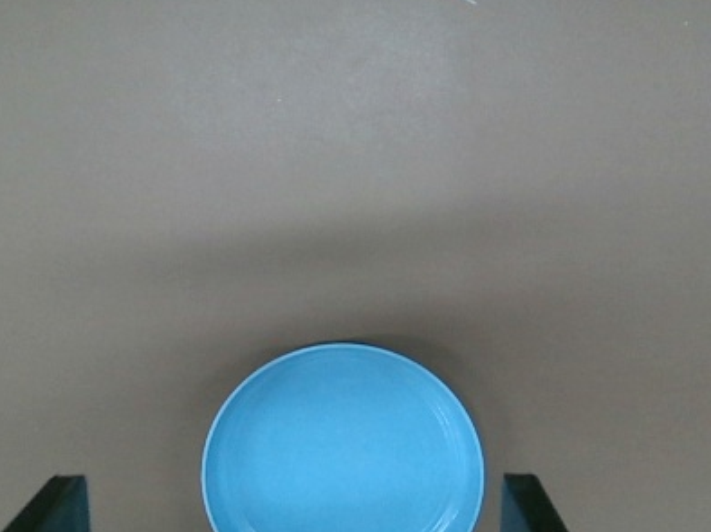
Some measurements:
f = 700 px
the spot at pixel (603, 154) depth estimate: 0.49 m
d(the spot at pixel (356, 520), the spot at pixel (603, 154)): 0.32 m
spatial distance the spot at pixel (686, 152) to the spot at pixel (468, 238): 0.16 m
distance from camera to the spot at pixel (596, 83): 0.48 m
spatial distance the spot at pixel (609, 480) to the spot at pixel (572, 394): 0.07 m
